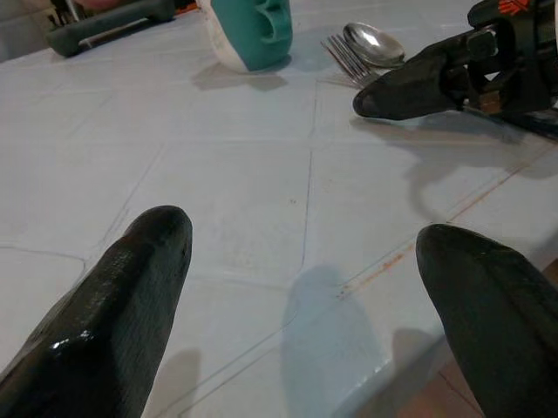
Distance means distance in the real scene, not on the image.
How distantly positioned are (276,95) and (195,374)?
0.227 meters

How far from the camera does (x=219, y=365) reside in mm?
125

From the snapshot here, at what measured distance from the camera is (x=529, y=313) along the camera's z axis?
0.200 ft

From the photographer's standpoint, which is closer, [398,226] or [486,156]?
[398,226]

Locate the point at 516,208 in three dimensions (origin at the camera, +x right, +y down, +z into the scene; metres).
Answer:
(0.106, 0.001, 0.158)

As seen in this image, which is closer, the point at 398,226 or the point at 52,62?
the point at 398,226

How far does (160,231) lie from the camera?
82 millimetres

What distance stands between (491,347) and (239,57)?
306 millimetres

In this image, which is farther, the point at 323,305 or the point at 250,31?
the point at 250,31

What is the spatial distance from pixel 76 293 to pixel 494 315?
0.256 feet

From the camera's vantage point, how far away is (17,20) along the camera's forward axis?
0.891 metres

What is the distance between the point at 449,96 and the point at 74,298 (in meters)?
0.197

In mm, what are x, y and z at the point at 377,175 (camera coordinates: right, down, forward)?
(52, -16, 191)

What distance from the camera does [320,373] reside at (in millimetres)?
117

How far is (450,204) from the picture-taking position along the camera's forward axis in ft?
0.546

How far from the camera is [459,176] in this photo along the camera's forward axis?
179mm

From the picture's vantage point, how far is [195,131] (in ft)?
0.889

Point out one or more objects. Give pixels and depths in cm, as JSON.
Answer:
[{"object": "mug", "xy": [248, 31], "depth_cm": 29.9}]
